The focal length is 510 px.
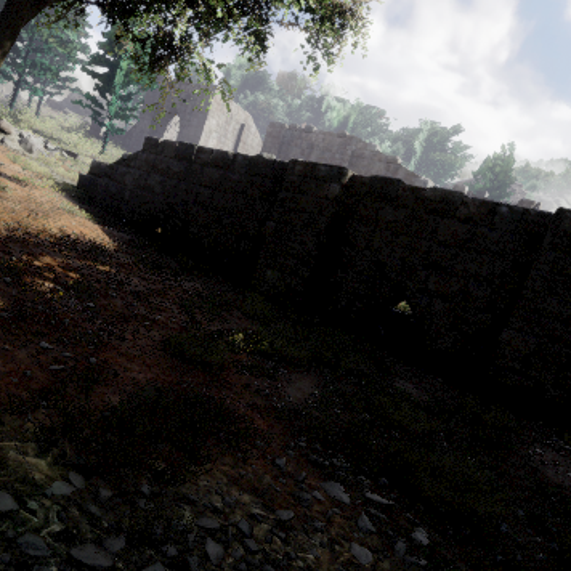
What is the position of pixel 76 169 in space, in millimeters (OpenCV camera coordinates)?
(-8133, -4449, 19234)

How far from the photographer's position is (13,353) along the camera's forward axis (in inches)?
177

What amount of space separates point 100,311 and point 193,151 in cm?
739

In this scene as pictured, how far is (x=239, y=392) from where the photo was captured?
227 inches

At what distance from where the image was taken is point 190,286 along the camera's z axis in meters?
9.71

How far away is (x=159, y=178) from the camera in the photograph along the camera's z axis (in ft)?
43.8

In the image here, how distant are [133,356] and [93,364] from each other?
0.63m

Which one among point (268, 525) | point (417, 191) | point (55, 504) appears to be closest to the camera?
point (55, 504)

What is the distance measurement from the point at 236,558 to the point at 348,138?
3188 centimetres

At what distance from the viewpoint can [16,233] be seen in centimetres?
776

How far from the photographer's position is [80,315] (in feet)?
20.1

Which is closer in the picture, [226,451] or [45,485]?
[45,485]

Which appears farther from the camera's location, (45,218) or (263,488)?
(45,218)

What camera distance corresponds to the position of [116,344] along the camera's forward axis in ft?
18.9

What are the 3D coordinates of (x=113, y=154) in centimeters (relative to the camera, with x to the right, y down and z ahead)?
(-1093, -811, 3167)

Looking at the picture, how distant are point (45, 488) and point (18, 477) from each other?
20 centimetres

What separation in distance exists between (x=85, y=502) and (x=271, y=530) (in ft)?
4.36

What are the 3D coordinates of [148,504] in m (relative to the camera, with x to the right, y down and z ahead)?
(-0.90, 1.43, 3.13)

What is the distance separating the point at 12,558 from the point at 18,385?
1.91 m

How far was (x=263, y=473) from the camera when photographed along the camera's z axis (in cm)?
426

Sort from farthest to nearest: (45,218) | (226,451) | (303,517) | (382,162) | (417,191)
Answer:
(382,162)
(417,191)
(45,218)
(226,451)
(303,517)

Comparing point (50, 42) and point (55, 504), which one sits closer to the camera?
point (55, 504)

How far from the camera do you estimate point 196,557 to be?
299cm
